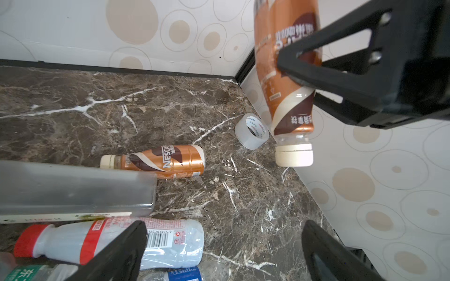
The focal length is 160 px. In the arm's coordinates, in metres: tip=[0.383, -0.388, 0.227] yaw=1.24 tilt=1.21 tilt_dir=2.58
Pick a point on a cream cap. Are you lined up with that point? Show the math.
Cream cap: at (294, 155)
Going straight down, the gripper lands at: (158, 256)
Gap right in the picture ≈ 0.059 m
Gap up in the picture ≈ 0.056 m
Picture right, in the arm's axes = (cos(yaw), sin(yaw)) = (cos(1.24), sin(1.24)) = (0.325, 0.946)
Picture up, in the arm's axes = (-sin(yaw), cos(yaw)) = (-0.946, 0.325)
Move = gap right * picture right + gap up * picture up = 0.059 * (0.325, 0.946) + 0.056 * (-0.946, 0.325) = (-0.034, 0.074) m
Goal = tip + move = (0.383, -0.388) + (-0.034, 0.074) = (0.349, -0.314) m
Distance to move = sqrt((-0.034)^2 + 0.074^2) = 0.081 m
Lined up (within 0.02 m)? 0.081 >= 0.02, so no
